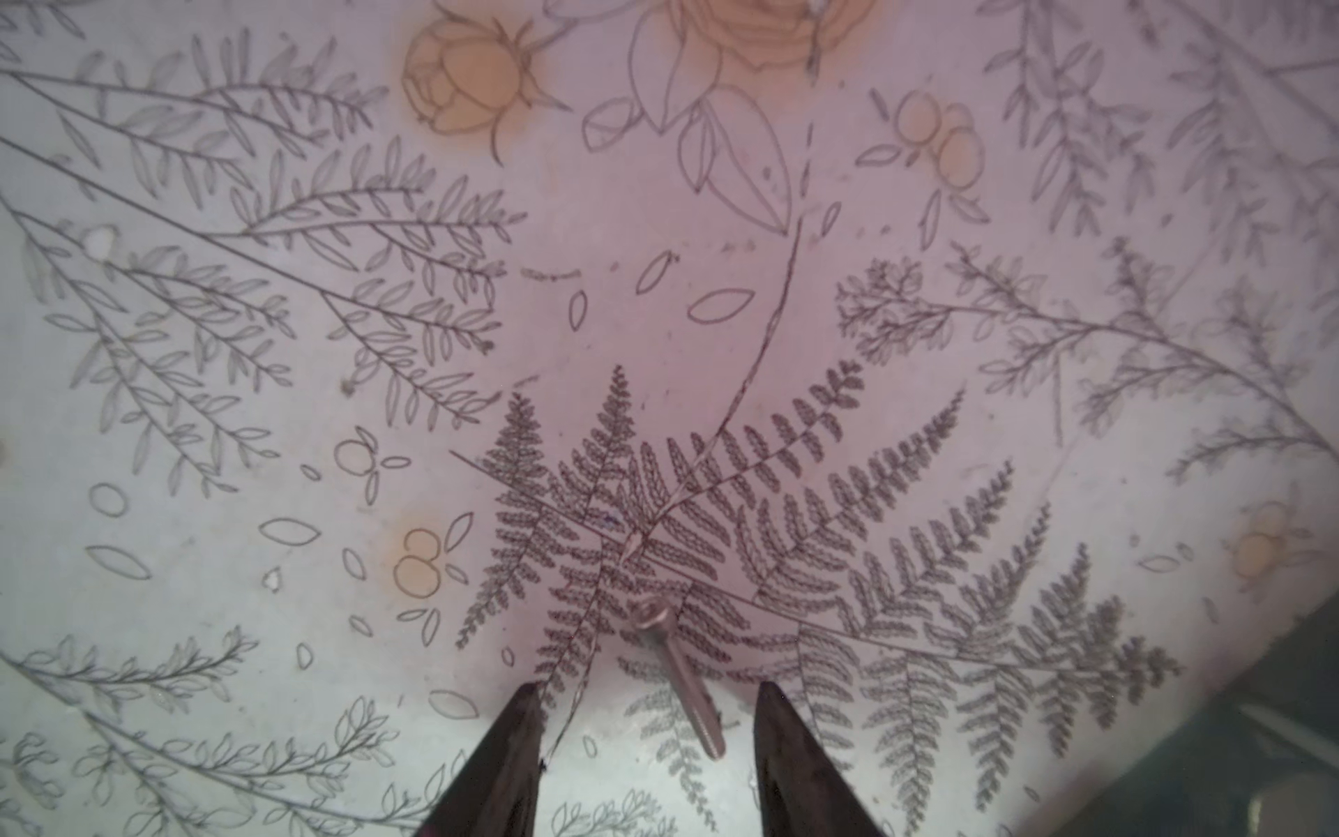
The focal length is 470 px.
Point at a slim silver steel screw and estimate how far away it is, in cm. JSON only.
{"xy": [653, 614], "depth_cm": 9.6}
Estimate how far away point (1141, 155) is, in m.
0.087
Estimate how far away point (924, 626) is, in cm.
10.0
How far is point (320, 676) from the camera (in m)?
0.093
